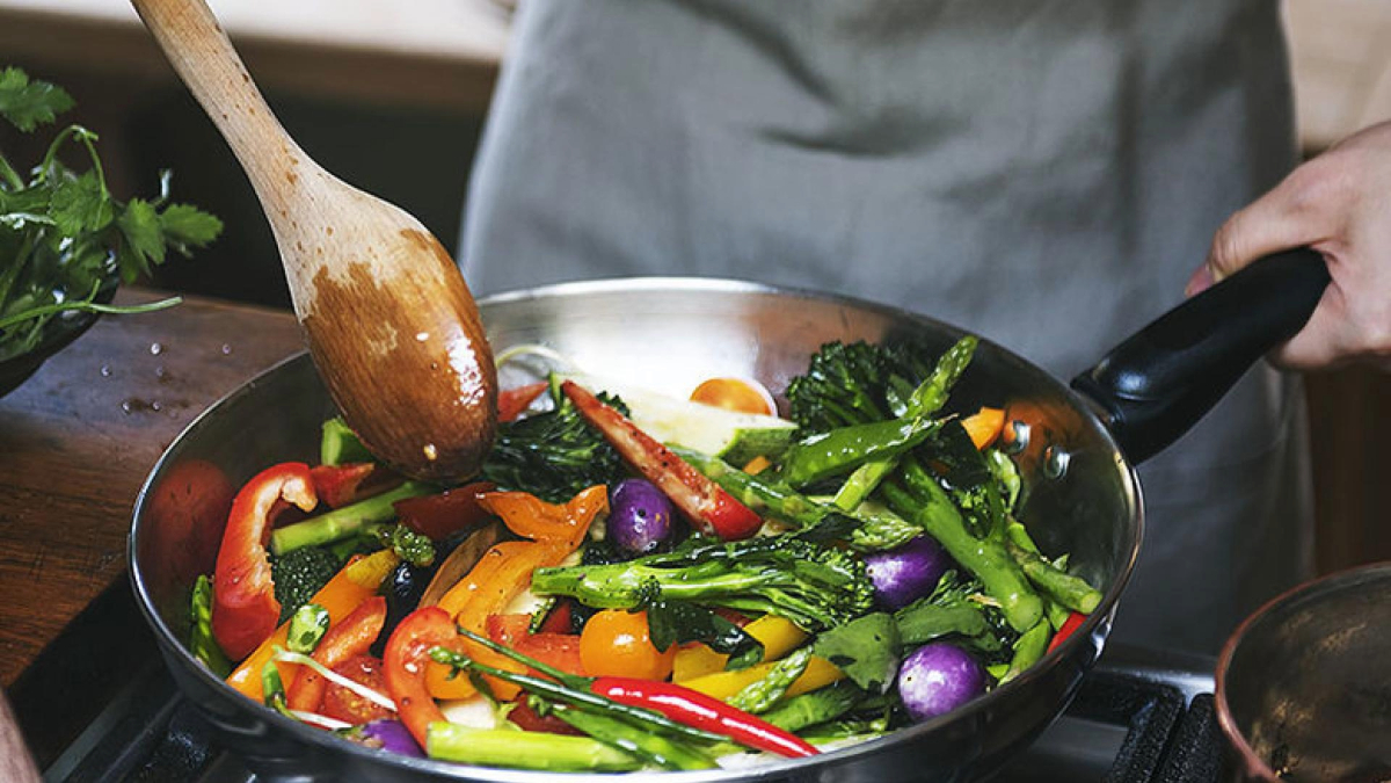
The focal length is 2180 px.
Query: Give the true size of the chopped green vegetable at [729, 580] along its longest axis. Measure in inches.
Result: 3.7
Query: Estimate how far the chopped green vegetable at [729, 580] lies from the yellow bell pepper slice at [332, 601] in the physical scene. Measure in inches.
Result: 4.4
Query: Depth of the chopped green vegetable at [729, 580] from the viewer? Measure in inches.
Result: 23.8
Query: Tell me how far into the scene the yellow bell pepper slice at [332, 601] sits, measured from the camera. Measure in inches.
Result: 24.2
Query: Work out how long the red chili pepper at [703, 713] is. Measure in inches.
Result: 2.4
